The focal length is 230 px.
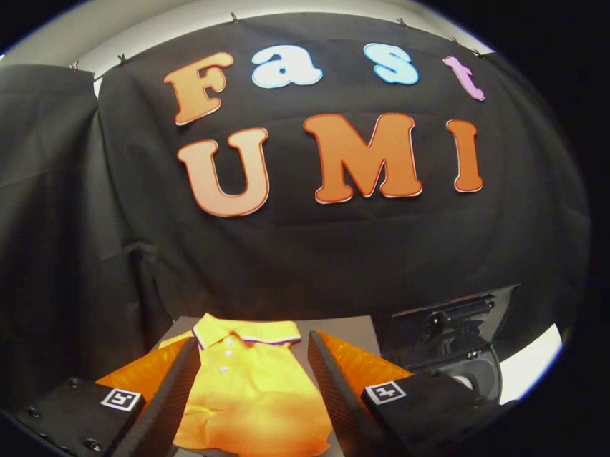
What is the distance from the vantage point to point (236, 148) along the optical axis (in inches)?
26.57

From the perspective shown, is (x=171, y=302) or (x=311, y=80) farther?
(x=171, y=302)

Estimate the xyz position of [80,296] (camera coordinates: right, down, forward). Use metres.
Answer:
(-0.603, 0.214, 0.375)

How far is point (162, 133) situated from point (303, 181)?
0.53 metres

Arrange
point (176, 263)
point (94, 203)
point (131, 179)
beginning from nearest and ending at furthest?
point (94, 203) < point (131, 179) < point (176, 263)

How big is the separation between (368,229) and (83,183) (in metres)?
0.93

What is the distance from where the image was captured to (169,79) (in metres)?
0.56

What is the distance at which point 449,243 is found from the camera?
0.79 m

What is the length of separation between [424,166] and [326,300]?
670 mm

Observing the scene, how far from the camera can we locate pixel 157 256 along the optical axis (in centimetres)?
71.2

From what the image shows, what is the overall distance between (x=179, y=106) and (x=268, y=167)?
0.42 metres

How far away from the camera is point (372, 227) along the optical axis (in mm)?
776

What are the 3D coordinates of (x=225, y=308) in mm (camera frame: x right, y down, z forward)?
(-313, 376, 844)

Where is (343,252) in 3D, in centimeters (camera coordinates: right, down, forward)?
(13.5, 9.1, 79.2)

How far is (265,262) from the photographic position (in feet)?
2.61

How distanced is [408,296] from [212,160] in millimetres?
925

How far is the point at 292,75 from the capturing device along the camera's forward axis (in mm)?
616

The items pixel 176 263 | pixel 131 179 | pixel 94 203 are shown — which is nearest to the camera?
pixel 94 203

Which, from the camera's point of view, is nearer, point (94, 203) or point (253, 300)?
point (94, 203)

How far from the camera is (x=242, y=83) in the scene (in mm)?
611

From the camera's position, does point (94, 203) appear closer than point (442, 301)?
Yes

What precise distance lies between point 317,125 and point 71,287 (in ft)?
3.01

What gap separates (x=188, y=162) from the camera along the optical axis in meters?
0.67
